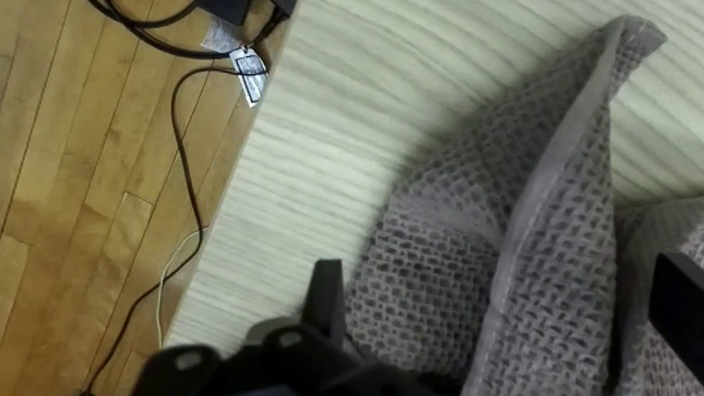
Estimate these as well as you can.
Depth to the crumpled brown-grey waffle cloth at <549, 268>, please. Answer in centimeters. Number only.
16.1
What's the distance from my viewpoint to the spot at pixel <117, 141>? Answer in centimeters. Number only.
100.5
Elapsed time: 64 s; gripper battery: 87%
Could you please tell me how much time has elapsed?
64 seconds
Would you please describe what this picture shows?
A crumpled, textured cloth lies on a pale striped tabletop near black gripper parts, with cables on a wooden floor beside the table.
Give me the range from the camera to the spot at pixel <78, 335>. Answer in centimeters. Number only.
114.9
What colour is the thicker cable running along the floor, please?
It is black.
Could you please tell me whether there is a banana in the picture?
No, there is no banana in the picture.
